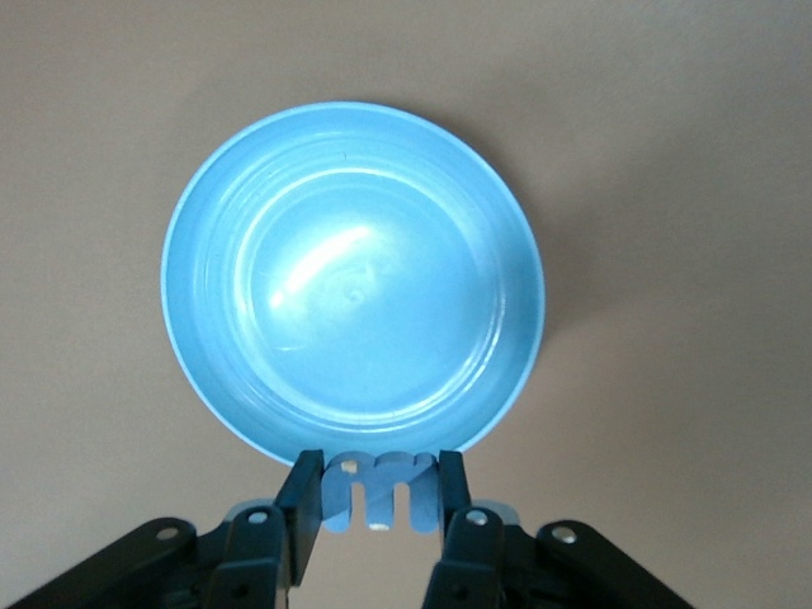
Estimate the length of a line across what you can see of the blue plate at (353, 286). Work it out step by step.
True size ≈ 19.7 cm
Edge pixels: (163, 292), (540, 266)
Size in the image = sqrt((540 - 163)^2 + (292 - 266)^2) = 378 px
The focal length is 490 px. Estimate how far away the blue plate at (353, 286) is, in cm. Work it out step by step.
Depth = focal length * true size / size in the image = 490 * 19.7 / 378 = 25.5 cm
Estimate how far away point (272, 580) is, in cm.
8.8
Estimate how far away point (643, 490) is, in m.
0.296
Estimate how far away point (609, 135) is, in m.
0.246
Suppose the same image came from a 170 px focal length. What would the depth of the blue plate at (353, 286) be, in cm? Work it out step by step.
Depth = focal length * true size / size in the image = 170 * 19.7 / 378 = 8.9 cm
